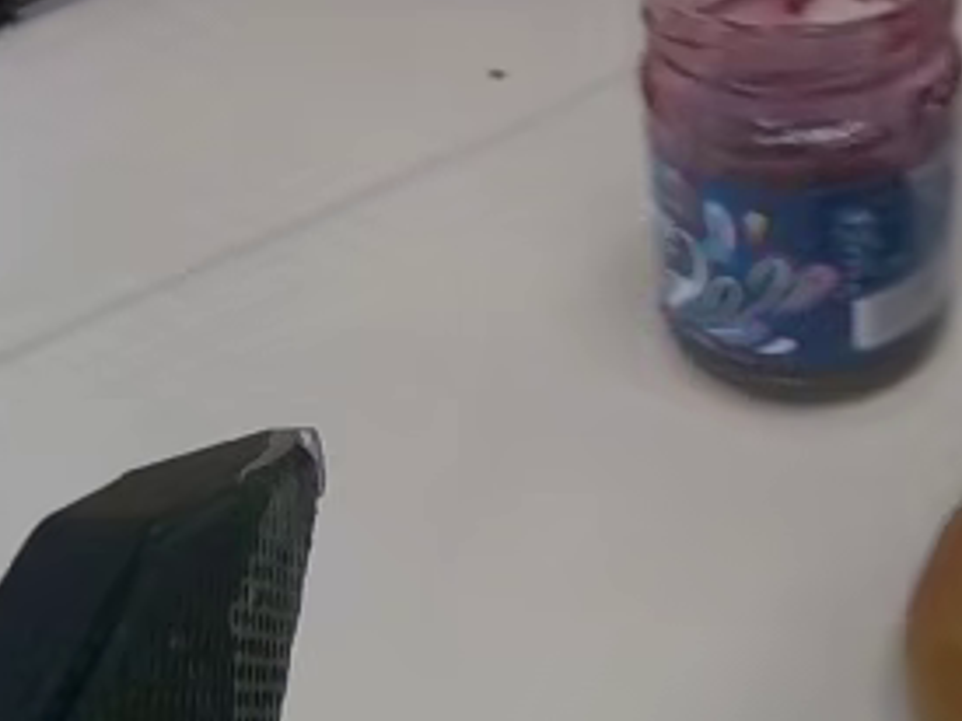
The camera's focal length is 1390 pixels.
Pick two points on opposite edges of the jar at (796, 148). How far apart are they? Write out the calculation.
Physical size ~ 5.0 cm
Opposite edges: (652, 148), (949, 148)
Size in the image = 949 - 652 = 297 px
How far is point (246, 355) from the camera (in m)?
0.285
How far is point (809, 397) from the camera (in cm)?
26.2
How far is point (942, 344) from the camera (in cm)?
26.9
